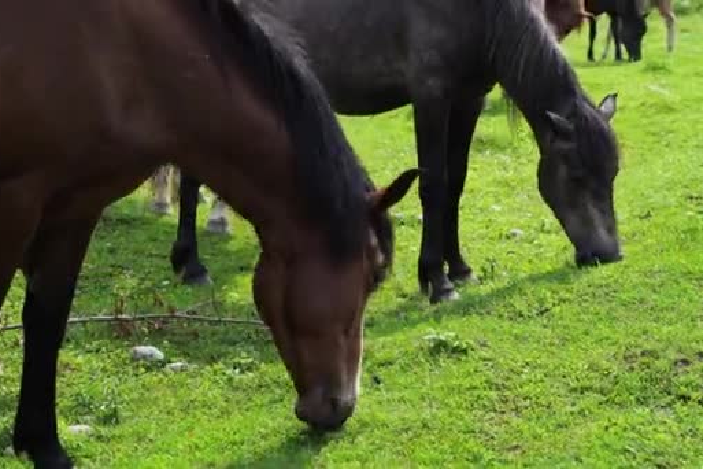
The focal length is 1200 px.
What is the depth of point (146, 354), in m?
5.73
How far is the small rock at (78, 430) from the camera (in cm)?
484.8
